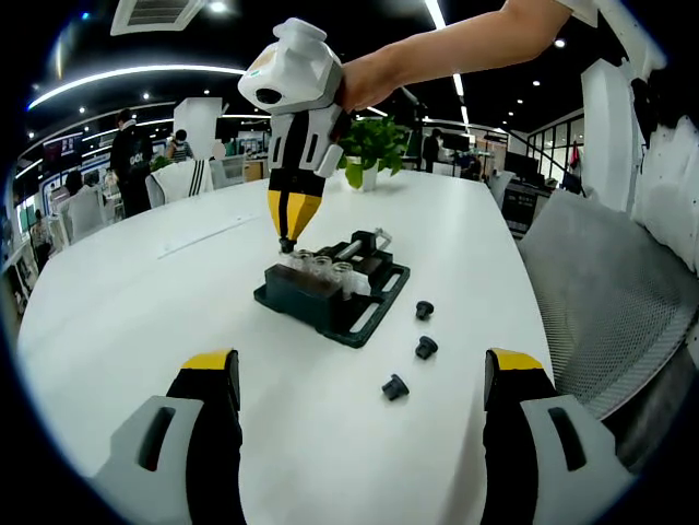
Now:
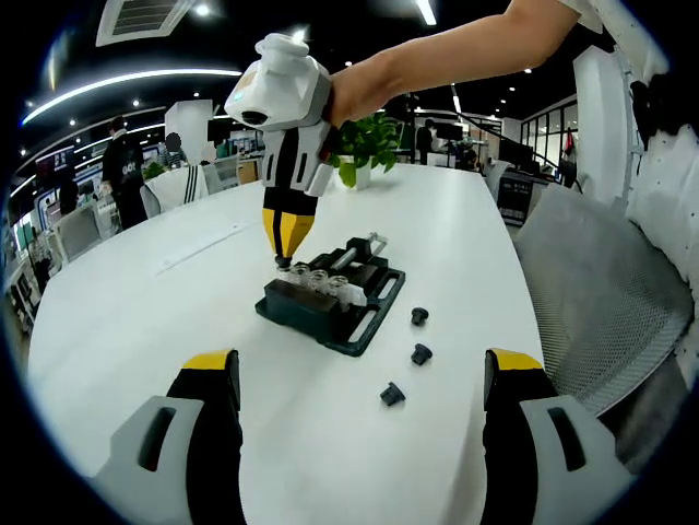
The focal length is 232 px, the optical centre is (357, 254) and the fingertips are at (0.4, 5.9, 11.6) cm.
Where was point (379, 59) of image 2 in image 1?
[386, 52]
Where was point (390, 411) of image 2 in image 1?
[392, 405]
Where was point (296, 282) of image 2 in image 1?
[298, 268]
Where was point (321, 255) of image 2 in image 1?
[324, 248]
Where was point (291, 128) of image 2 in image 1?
[300, 111]
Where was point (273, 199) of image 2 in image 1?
[280, 180]
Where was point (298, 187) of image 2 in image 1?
[308, 167]
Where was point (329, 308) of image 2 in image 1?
[331, 295]
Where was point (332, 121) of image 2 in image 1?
[343, 105]
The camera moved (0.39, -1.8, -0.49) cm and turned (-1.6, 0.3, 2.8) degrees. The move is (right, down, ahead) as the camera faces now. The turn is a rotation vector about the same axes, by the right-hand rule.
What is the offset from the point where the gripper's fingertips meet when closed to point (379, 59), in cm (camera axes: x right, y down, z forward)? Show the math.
Same point in image 1: (386, 52)
Lens distortion: too large to triangulate
Depth by eye ≈ 15.8 cm
Right of the camera ≈ 2.0 cm
Down from the camera ≈ -18.1 cm
Offset = (right, down, depth) - fingertips = (2.0, -18.1, 15.8) - (0.4, 5.9, 11.6) = (1.6, -24.0, 4.2) cm
Between the fingers? no
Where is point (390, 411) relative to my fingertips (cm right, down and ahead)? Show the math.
Same point in image 1: (392, 405)
Lens distortion: too large to triangulate
Depth by eye ≈ 14.5 cm
Right of the camera ≈ 2.4 cm
Down from the camera ≈ 11.9 cm
Offset = (right, down, depth) - fingertips = (2.4, 11.9, 14.5) - (0.4, 5.9, 11.6) = (2.0, 6.0, 2.9) cm
Between the fingers? no
